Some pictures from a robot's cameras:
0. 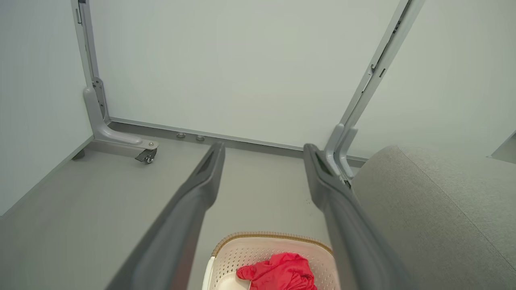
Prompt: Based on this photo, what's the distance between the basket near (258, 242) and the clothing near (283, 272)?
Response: Approx. 0.08 m

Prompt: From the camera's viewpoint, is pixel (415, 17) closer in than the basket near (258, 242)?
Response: No

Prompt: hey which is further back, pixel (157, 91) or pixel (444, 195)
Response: Pixel (157, 91)

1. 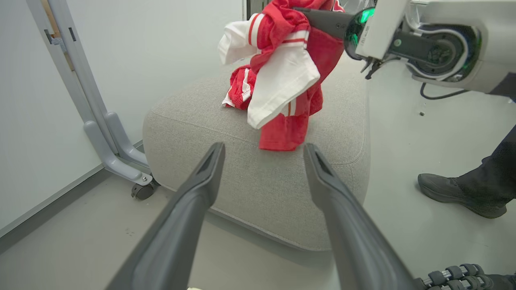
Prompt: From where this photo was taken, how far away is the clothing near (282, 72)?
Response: Approx. 0.25 m

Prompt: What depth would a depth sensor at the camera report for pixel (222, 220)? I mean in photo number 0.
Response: Approx. 0.62 m

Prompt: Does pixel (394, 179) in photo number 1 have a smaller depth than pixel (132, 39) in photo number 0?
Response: No

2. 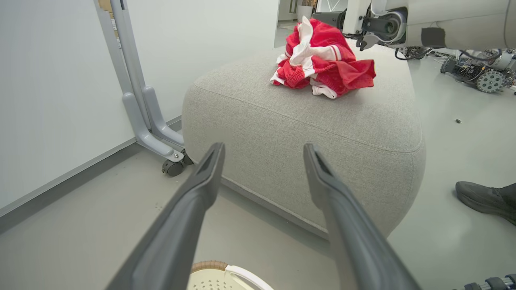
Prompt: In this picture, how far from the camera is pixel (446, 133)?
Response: Approx. 1.05 m

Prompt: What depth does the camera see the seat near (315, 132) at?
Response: Approx. 0.36 m

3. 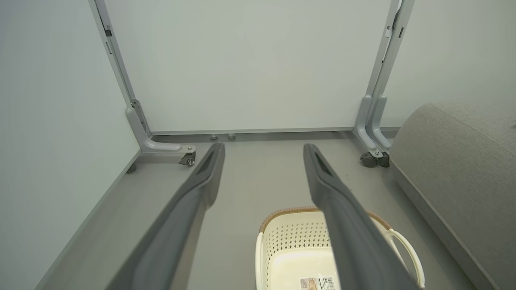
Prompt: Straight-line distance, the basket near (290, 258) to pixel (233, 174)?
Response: Approx. 0.36 m

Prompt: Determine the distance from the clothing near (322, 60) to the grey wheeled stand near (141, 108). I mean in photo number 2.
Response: Approx. 0.59 m

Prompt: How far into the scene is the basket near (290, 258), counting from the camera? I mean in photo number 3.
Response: Approx. 0.51 m

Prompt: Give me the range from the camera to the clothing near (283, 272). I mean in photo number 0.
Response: Approx. 0.43 m

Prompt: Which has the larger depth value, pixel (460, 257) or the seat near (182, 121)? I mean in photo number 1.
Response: Pixel (460, 257)

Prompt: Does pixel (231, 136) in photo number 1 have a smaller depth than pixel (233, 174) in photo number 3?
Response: Yes

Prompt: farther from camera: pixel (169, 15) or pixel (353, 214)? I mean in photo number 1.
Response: Pixel (169, 15)

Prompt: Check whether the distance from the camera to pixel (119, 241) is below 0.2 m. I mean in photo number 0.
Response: No

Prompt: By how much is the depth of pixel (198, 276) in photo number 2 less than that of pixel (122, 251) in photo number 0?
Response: 0.16 m

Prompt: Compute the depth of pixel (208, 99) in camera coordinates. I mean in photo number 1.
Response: Approx. 0.48 m

